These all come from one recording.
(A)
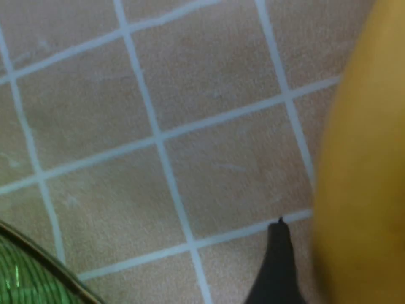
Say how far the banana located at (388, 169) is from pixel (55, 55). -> 0.129 meters
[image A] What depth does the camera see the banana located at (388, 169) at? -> 0.105 meters
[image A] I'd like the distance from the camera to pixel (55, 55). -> 0.157 meters
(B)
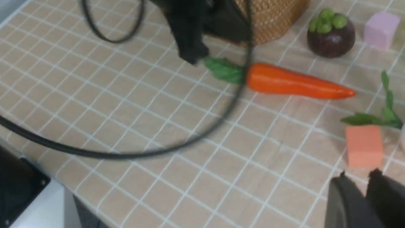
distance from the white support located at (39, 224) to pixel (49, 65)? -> 0.331 meters
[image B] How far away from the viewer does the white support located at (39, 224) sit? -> 0.525 meters
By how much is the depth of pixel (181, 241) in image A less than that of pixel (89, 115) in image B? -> 0.480 meters
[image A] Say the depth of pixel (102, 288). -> 0.150 meters
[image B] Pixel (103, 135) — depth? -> 0.590 meters
